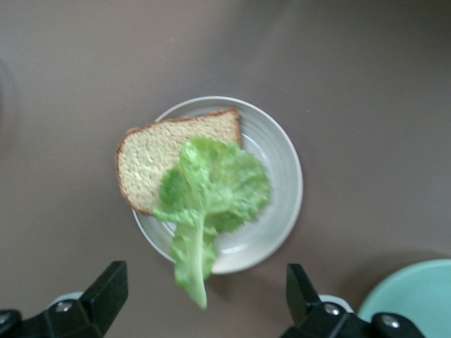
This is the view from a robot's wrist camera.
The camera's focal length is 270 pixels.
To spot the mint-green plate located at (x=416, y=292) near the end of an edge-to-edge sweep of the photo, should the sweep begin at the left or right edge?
Left

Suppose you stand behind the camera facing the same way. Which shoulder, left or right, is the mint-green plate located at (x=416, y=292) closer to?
Right

